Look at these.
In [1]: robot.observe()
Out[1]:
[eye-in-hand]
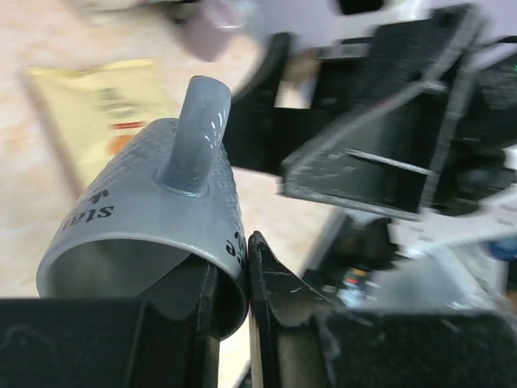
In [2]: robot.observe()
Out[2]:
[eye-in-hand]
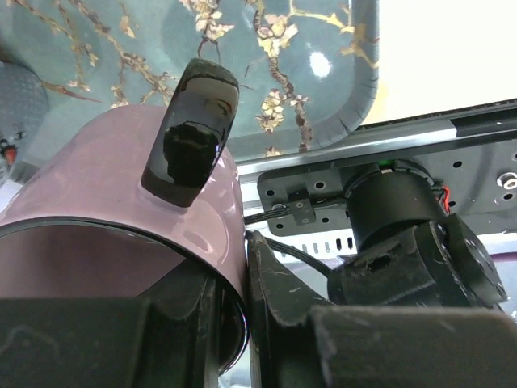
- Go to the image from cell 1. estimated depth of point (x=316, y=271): 65.7 cm
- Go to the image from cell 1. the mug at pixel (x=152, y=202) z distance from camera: 10.1 cm
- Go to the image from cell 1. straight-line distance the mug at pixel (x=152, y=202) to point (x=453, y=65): 15.0 cm
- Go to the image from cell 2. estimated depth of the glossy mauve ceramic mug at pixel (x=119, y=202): 8.4 cm
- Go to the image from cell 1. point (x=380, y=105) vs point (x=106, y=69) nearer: Point (x=380, y=105)
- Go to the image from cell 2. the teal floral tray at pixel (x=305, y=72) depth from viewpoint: 22.9 cm
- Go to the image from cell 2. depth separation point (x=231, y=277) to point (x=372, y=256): 10.5 cm
